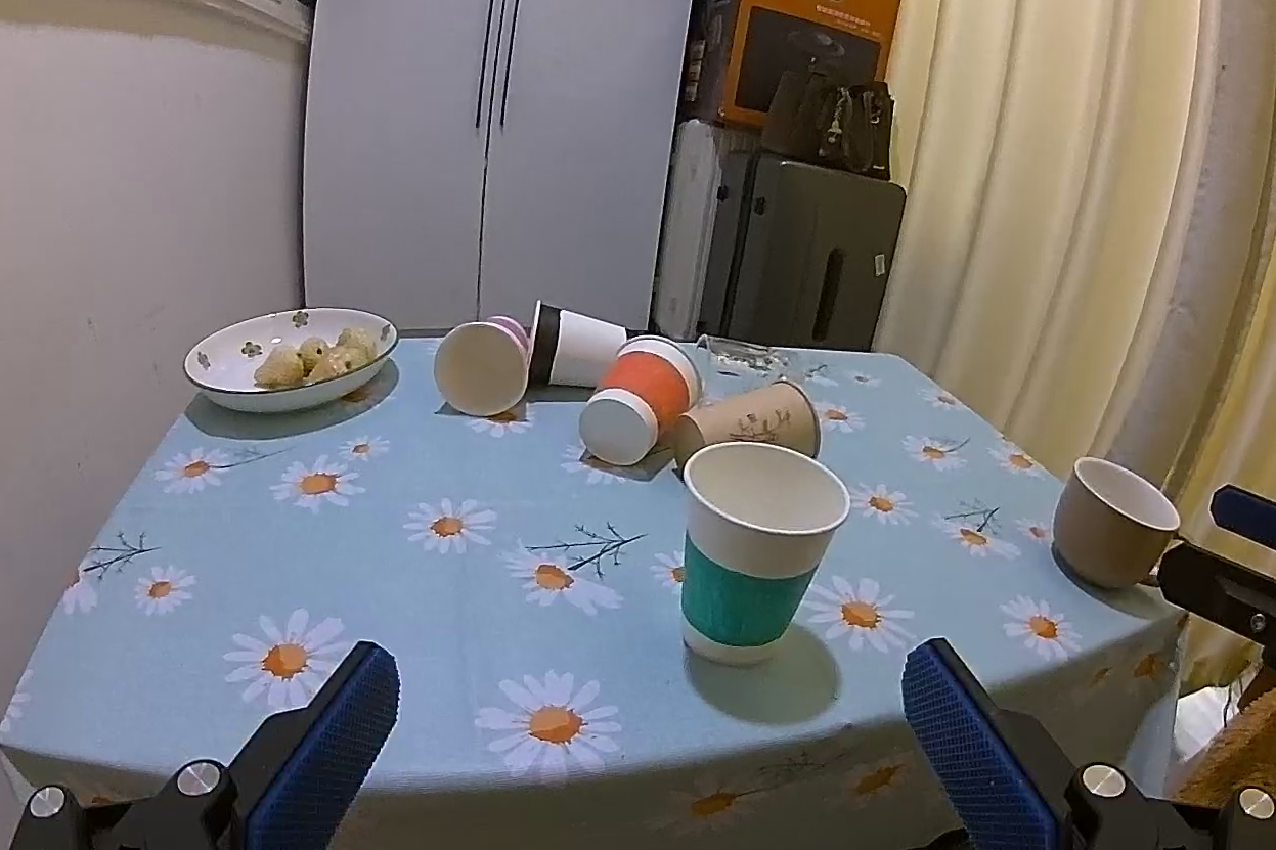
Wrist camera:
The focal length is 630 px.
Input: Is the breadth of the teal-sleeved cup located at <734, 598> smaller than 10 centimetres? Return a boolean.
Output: true
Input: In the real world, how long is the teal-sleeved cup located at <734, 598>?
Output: 10.7 centimetres
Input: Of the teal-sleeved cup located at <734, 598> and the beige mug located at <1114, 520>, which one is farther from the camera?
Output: the beige mug
